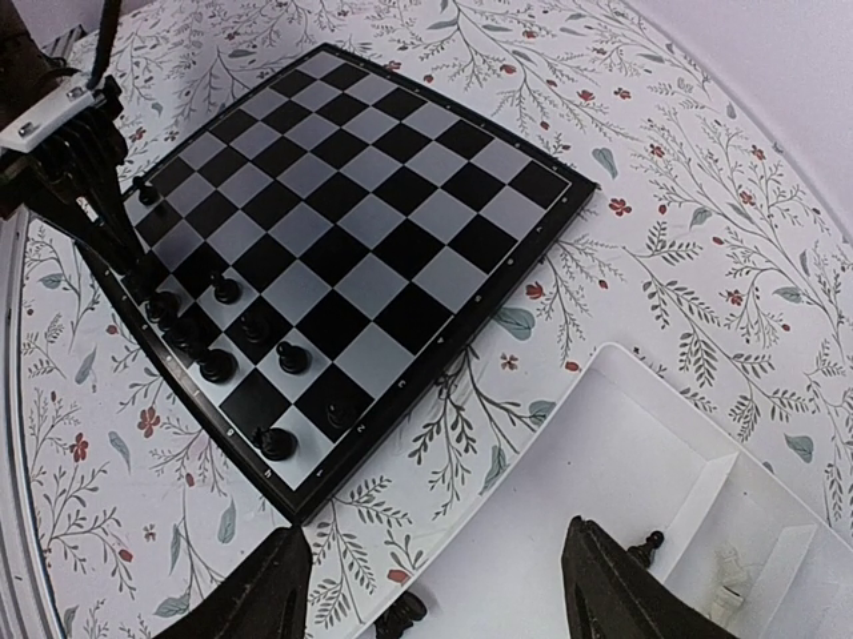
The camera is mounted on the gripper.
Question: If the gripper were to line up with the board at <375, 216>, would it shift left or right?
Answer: Left!

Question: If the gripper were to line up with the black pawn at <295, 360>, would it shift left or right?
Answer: Left!

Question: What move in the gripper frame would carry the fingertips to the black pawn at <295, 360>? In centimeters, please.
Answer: Move the gripper 7.2 centimeters left, 3.4 centimeters down and 14.1 centimeters forward.

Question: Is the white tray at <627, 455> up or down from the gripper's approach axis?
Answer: For pointing at the white tray at <627, 455>, the required vertical shift in the gripper frame is down.

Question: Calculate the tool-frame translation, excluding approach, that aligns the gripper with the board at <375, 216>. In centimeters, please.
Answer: The sideways and vertical offset from the gripper's axis to the board at <375, 216> is 3.4 centimeters left and 2.5 centimeters up.

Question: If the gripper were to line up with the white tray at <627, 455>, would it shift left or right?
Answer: Right!

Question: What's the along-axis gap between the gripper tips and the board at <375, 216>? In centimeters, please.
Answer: Around 21.7 centimeters forward.

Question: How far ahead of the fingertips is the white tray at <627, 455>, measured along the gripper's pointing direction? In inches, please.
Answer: 4.5 inches along the approach axis.

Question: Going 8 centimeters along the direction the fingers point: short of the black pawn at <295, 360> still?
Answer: yes

